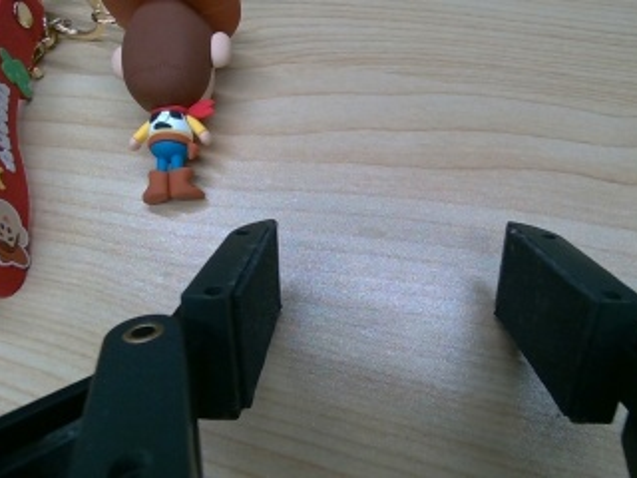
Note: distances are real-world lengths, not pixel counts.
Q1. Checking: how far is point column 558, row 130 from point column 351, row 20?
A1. 3.3 in

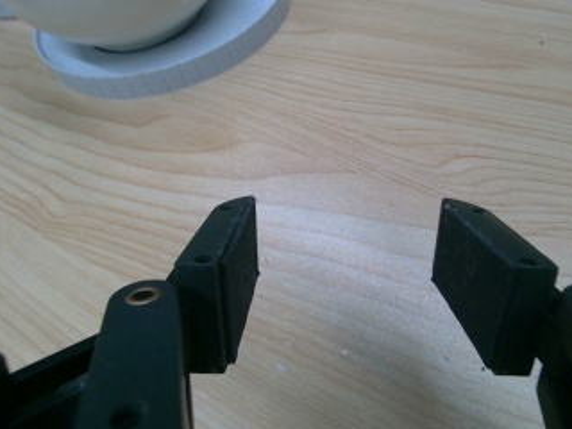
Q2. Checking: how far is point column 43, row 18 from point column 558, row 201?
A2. 9.7 in

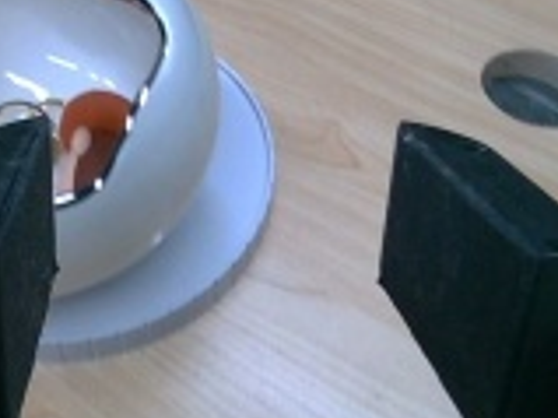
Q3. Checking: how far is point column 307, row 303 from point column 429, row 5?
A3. 7.3 in

